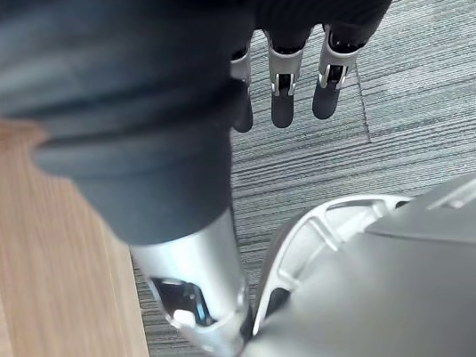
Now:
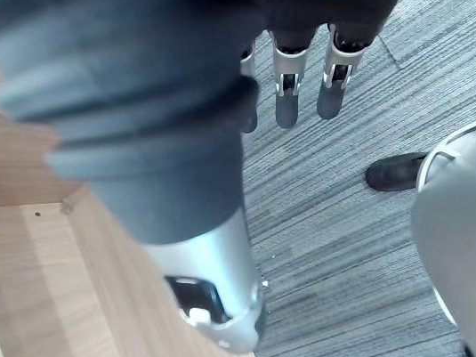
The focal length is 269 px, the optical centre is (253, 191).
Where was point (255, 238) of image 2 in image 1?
hidden
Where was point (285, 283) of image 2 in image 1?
hidden
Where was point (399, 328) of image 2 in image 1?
out of view
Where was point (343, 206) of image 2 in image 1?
hidden
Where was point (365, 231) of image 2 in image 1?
hidden
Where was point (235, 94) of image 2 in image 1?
on the gripper
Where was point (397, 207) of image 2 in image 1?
hidden
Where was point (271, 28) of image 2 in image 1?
on the gripper
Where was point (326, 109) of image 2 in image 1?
on the gripper
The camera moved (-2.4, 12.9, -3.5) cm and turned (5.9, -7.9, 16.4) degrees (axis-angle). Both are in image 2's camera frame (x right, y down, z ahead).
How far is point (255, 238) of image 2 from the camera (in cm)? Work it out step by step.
In image 1: hidden, so can't triangulate
Depth ≈ 66.3 cm
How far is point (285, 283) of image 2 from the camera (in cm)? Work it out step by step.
In image 1: hidden, so can't triangulate
Depth ≈ 63.6 cm
